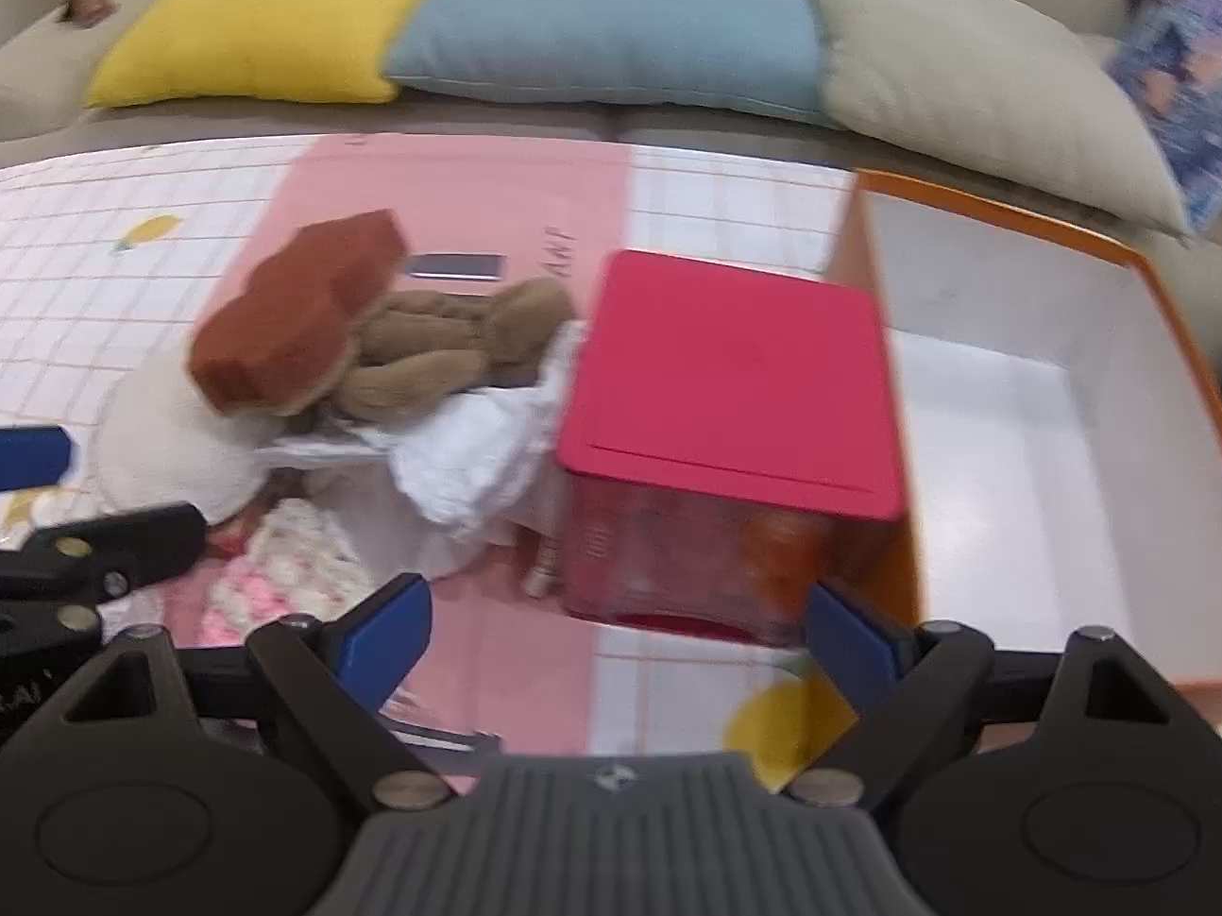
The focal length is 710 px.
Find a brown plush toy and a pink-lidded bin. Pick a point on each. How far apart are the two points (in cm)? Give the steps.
Brown plush toy: pixel (430, 347), depth ≈ 31.6 cm
Pink-lidded bin: pixel (728, 418), depth ≈ 24.6 cm
Offset in the image plane ≈ 12.9 cm
Depth offset = 31.6 − 24.6 = 7.0 cm
Total distance = √(offset in the image plane² + depth offset²) = √(12.9² + 7.0²) = 14.7 cm
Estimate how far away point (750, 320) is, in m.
0.278
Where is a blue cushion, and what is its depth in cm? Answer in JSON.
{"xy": [555, 5], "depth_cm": 58.4}
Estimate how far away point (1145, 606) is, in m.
0.316
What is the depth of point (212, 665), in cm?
8.0
